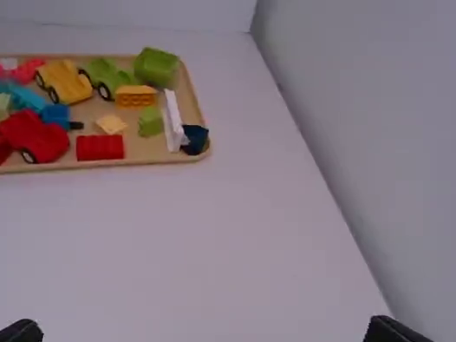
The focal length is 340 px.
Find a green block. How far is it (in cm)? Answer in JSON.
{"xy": [152, 125], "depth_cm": 50.7}
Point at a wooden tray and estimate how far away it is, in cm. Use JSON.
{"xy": [144, 151], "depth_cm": 50.1}
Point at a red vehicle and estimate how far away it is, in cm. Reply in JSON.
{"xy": [40, 142], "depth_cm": 44.6}
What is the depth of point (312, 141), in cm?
59.7
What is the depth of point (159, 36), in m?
0.71
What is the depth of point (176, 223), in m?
0.44
